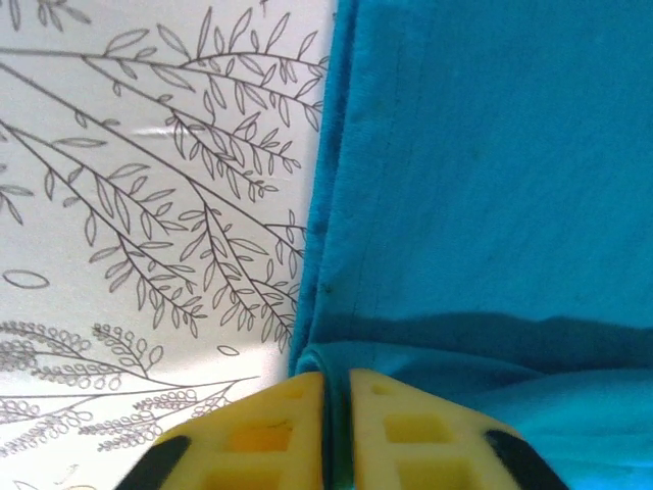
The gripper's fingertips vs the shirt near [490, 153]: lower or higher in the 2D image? lower
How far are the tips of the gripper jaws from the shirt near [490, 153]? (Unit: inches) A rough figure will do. 3 in
